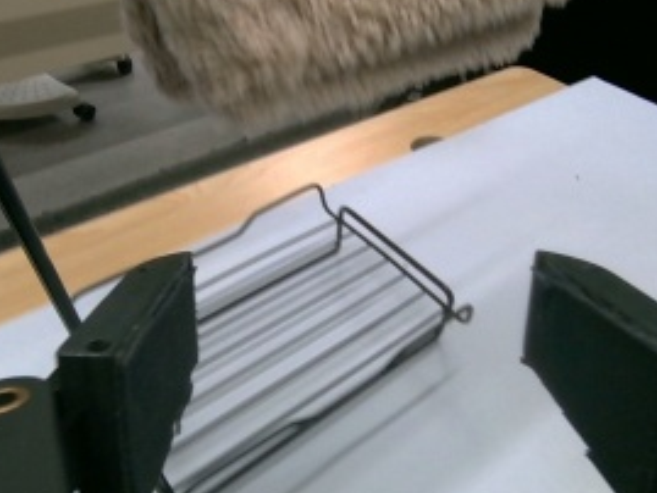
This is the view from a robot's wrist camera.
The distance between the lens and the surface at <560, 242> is 43.6 centimetres.
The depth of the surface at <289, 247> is 41.8 centimetres.
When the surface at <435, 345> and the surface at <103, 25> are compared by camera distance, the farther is the surface at <103, 25>.
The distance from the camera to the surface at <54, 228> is 132.1 centimetres.
